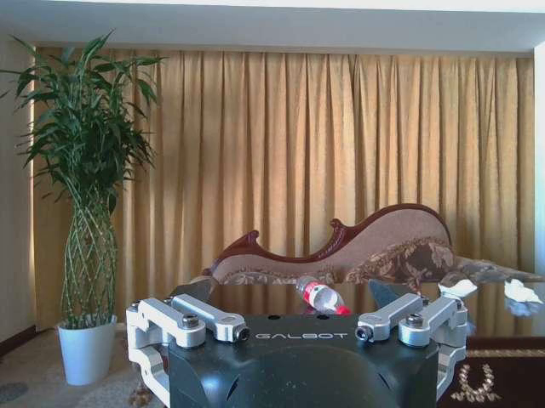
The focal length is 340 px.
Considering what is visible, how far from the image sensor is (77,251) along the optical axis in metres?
2.040

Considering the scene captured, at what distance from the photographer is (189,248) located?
111.06 inches

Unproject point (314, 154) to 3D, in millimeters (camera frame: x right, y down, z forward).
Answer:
(340, -454, 2823)

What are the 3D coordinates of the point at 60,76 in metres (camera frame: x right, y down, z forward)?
(-1.216, -0.747, 1.890)

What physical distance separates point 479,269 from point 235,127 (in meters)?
2.027

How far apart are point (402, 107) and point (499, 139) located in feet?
2.991

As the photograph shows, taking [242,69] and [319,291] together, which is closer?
[319,291]

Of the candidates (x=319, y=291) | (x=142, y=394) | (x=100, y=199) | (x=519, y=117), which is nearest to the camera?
(x=319, y=291)

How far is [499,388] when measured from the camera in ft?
2.238

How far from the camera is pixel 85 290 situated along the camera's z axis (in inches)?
83.15

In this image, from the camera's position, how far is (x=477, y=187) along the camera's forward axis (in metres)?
2.892

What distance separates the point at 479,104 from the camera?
9.624 ft

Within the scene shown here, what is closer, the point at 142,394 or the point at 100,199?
the point at 142,394

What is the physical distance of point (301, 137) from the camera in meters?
2.822

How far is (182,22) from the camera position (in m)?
2.211

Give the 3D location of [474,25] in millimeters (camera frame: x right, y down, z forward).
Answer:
(1356, -1235, 2252)

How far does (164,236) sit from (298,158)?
129.4cm

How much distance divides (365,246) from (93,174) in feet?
5.867

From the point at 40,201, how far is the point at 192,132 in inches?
53.27

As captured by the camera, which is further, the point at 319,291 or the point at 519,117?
the point at 519,117

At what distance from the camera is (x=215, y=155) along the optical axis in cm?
280.9

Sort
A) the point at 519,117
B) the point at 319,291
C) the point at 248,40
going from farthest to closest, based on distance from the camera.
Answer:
the point at 519,117, the point at 248,40, the point at 319,291

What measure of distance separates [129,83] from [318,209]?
73.61 inches
